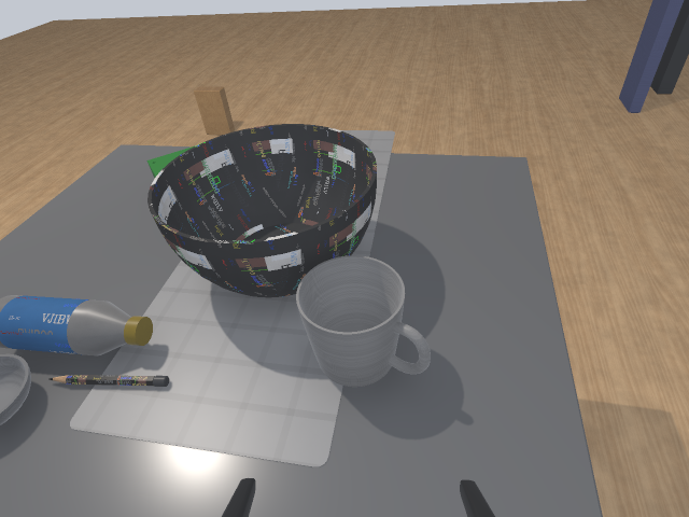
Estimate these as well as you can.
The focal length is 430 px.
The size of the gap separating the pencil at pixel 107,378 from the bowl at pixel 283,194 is 103 millimetres.
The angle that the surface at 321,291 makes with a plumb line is 5 deg.
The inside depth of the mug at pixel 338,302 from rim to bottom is 88 millimetres.
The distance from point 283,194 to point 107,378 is 317 millimetres.
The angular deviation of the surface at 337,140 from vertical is 2 deg.
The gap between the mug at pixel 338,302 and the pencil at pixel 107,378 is 148 millimetres.
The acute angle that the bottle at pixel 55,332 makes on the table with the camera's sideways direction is 8 deg.
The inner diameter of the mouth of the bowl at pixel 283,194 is 243 millimetres.
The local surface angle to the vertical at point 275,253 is 3 deg.
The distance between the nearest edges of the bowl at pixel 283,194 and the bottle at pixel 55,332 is 67 millimetres.
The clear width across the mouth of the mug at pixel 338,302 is 93 millimetres.
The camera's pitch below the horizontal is 41 deg.
